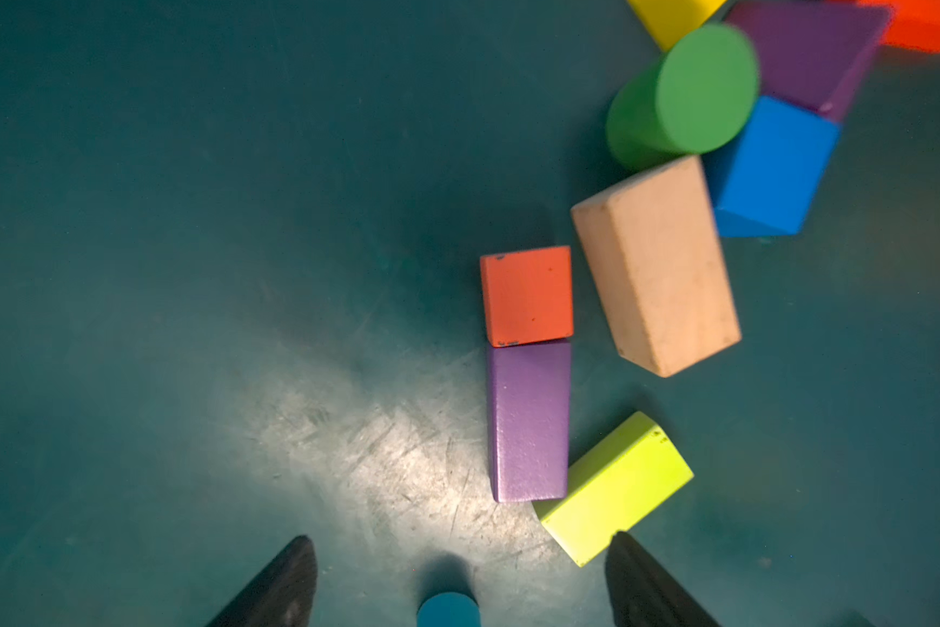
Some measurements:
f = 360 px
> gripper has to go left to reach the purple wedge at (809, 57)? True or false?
false
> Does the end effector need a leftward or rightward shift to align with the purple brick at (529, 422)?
right
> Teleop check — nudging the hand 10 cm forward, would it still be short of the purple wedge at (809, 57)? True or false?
false
